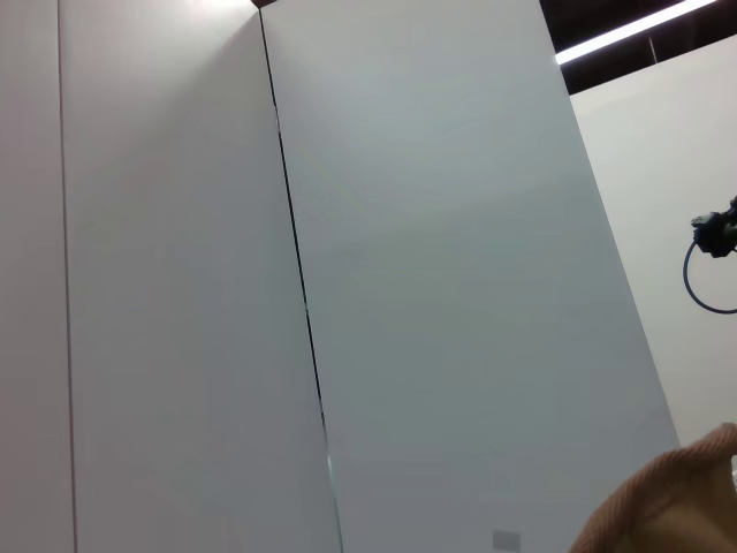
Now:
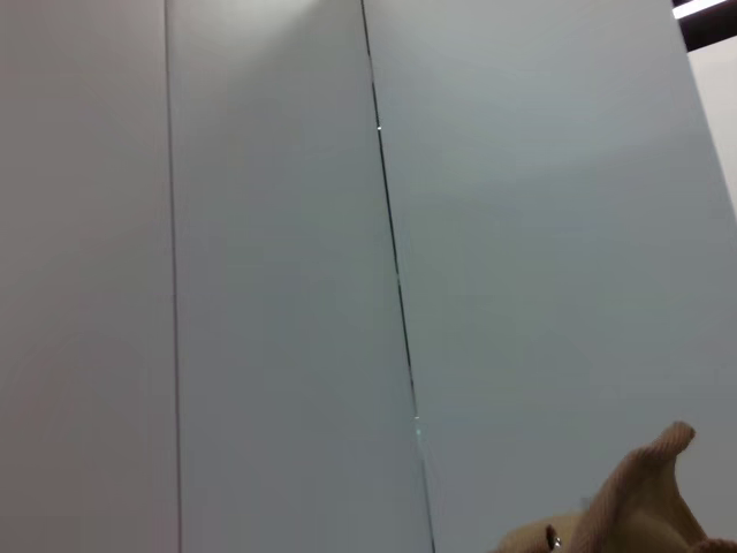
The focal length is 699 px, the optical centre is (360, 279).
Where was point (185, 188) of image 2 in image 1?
[80, 248]
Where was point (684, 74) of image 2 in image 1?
[567, 124]
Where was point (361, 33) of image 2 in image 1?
[264, 84]
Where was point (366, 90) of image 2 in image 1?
[271, 139]
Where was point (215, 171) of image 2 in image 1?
[113, 228]
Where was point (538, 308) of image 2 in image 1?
[444, 348]
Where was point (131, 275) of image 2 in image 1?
[21, 343]
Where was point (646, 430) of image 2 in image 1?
[549, 463]
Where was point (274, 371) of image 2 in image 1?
[180, 429]
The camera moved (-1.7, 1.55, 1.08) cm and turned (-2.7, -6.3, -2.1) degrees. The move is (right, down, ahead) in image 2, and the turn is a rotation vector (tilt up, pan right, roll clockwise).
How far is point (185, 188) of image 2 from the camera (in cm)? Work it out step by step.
Same point in image 1: (80, 248)
Lens distortion: small
With the camera's turn undone = (80, 248) rotated by (2.7, 6.3, 2.1) degrees = (167, 208)
Parallax in y = 208 - 188 = 20 px
Pixels from centre = 208 - 279 = -71 px
Depth = (focal length * move down - pixels from centre * move ahead) / parallax = (699 * 1.55 - (-71) * 1.08) / 20 = (1083.45 - (-76.68)) / 20 = 1160.13 / 20 = 58.0 cm
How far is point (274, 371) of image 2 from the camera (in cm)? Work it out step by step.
Same point in image 1: (180, 429)
Lens distortion: small
With the camera's turn undone = (180, 429) rotated by (2.7, 6.3, 2.1) degrees = (257, 387)
Parallax in x = 257 - 274 = -17 px
Pixels from centre = 257 - 360 = -103 px
Depth = (focal length * move right - pixels from centre * move ahead) / parallax = (699 * (-1.7) - (-103) * 1.08) / (-17) = (-1188.3 - (-111.24)) / (-17) = -1077.06 / (-17) = 63.4 cm
